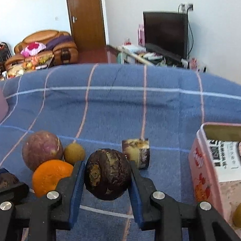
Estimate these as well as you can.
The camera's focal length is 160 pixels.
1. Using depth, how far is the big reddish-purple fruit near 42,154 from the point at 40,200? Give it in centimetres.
My estimate is 9.1 centimeters.
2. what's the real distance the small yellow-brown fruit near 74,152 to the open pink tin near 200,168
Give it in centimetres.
Best guess: 13.6 centimeters.
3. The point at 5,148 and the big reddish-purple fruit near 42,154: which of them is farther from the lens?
That's the point at 5,148.
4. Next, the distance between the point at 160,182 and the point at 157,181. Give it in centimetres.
Straight line: 0.4 centimeters.
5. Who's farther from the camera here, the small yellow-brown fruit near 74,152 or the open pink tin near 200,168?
The small yellow-brown fruit, by depth.
